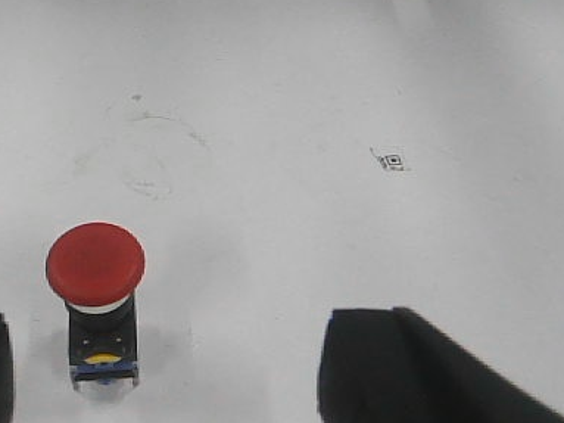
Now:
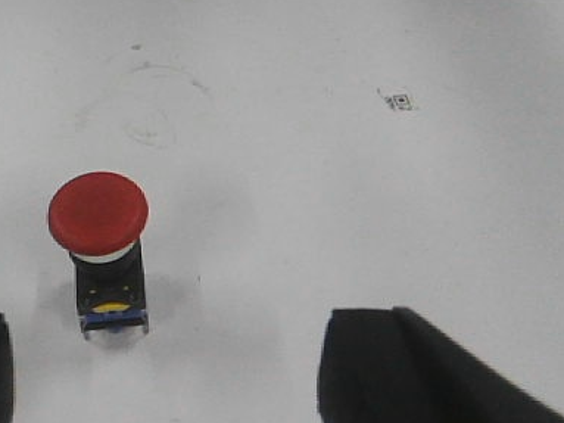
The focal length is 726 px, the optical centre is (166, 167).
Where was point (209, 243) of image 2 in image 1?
[202, 296]
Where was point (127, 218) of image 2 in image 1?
[124, 269]
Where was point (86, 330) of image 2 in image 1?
[76, 381]
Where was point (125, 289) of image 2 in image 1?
[118, 341]
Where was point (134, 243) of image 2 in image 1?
[129, 295]
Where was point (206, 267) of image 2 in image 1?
[198, 320]
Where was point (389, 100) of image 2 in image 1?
[381, 160]
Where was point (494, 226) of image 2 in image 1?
[482, 289]
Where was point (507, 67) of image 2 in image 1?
[497, 131]
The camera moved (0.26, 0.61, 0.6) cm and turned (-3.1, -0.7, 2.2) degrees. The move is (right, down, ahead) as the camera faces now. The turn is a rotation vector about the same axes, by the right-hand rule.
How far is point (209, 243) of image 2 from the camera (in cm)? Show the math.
Same point in image 1: (202, 296)
Lens distortion: small
With the camera's turn undone = (202, 296) rotated by (3.1, 0.7, -2.2) degrees = (215, 254)
Parallax in y = 254 - 243 = 11 px
Pixels from centre = 254 - 167 = 87 px
Depth = (focal length * move down - pixels from centre * move ahead) / parallax = (726 * 0.61 - 87 * 0.6) / 11 = (442.86 - 52.2) / 11 = 390.66 / 11 = 35.5 cm
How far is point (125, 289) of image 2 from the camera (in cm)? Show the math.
Same point in image 1: (118, 341)
Lens distortion: small
With the camera's turn undone = (118, 341) rotated by (3.1, 0.7, -2.2) degrees = (133, 301)
Parallax in y = 301 - 289 = 12 px
Pixels from centre = 301 - 167 = 134 px
Depth = (focal length * move down - pixels from centre * move ahead) / parallax = (726 * 0.61 - 134 * 0.6) / 12 = (442.86 - 80.4) / 12 = 362.46 / 12 = 30.2 cm
